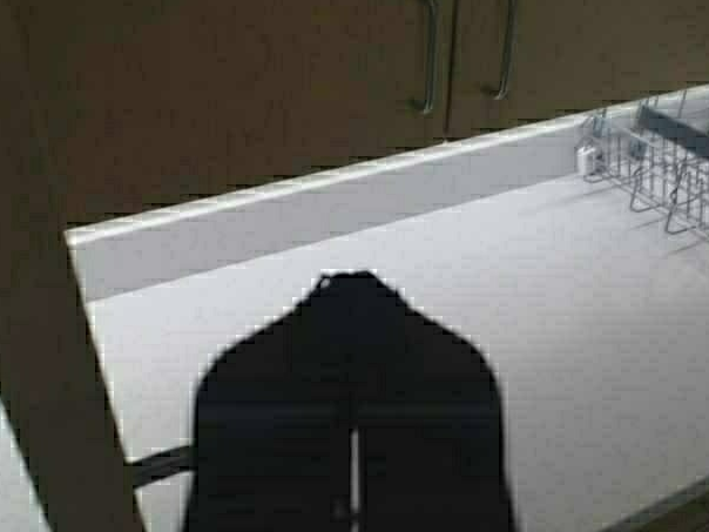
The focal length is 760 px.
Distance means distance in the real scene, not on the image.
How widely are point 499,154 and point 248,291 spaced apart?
39.0 centimetres

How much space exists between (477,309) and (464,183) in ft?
0.676

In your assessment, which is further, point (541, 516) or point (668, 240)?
point (668, 240)

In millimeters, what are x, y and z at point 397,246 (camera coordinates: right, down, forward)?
(58, -27, 1018)

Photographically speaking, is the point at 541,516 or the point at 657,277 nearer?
the point at 541,516

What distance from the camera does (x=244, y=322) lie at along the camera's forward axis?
0.898m

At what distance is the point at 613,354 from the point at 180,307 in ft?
1.682

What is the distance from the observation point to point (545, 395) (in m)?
0.804

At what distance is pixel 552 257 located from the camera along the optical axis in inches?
39.30

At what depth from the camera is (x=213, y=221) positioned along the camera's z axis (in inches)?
35.51

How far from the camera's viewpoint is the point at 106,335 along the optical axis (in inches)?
34.76

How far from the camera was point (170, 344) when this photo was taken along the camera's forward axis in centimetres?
86.9

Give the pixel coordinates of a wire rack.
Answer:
(666,163)

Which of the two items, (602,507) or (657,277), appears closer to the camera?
(602,507)

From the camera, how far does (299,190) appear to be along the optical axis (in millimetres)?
936

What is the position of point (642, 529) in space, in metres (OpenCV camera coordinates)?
(0.274, 0.251, 0.711)

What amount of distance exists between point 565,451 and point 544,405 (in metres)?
0.061

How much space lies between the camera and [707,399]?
805 millimetres
